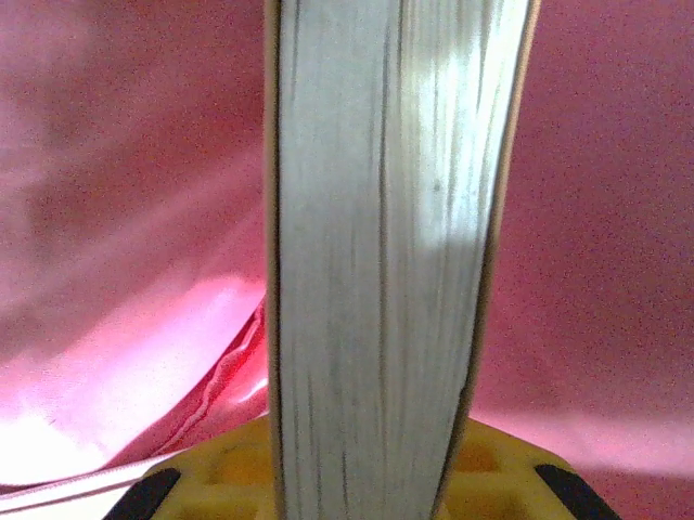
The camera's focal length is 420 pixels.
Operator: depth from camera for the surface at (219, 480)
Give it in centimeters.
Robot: Approx. 6.3 cm.
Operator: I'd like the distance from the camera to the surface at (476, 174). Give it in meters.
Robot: Approx. 0.035 m.
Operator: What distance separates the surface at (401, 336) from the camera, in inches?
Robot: Approx. 1.4 in.
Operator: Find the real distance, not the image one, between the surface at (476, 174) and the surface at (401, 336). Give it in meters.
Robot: Approx. 0.015 m.
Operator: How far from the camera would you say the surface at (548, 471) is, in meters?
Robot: Approx. 0.061 m.
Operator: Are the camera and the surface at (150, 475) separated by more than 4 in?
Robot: No.
